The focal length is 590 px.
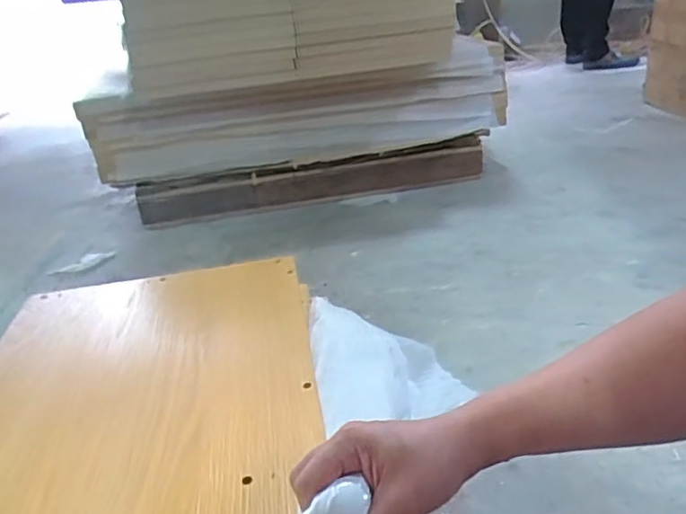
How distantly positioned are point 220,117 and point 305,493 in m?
1.307

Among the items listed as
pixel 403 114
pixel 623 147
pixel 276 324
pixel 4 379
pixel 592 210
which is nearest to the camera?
pixel 4 379

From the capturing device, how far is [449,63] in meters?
1.603

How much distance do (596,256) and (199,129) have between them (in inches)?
39.87

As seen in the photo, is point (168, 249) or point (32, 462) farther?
point (168, 249)

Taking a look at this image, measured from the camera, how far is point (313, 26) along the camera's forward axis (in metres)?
1.369

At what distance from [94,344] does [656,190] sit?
137.2 cm

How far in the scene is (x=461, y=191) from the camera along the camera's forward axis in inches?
65.22

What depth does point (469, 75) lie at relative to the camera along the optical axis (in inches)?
65.66

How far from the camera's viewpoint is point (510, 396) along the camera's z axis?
37.8cm

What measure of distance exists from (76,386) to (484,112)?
1401mm

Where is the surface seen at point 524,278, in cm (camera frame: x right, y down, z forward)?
(37.1, 4.3, 120.9)

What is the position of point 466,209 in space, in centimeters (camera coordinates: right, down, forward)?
(32.1, -12.2, 153.9)

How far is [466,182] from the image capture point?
1.699 metres

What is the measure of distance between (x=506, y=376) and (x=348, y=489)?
65.6cm

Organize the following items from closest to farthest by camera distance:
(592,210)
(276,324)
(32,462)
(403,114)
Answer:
(32,462) → (276,324) → (592,210) → (403,114)

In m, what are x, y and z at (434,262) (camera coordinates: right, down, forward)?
(0.202, 0.013, 1.314)

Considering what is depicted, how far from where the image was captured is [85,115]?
1451 mm

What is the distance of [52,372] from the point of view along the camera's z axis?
70.5 centimetres

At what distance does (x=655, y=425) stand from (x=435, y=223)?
3.775 feet

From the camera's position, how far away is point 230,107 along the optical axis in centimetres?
150.2

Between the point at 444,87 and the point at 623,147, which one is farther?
the point at 623,147

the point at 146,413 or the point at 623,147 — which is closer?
the point at 146,413
